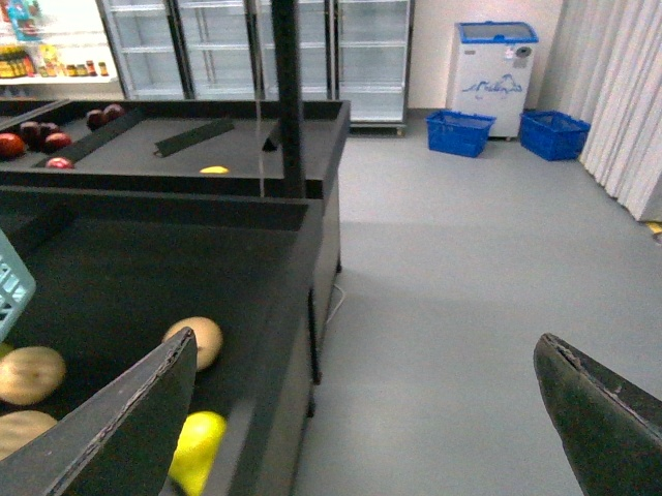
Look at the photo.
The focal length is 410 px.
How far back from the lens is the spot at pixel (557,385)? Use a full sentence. The camera is separated from the spot at pixel (557,385) by 9.0 cm.
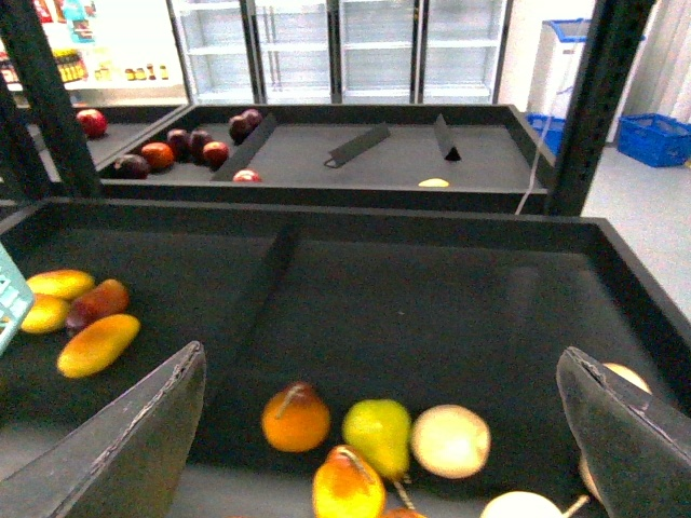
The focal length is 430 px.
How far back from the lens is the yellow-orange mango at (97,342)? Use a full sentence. The camera is separated from the yellow-orange mango at (97,342) by 62.1 cm.
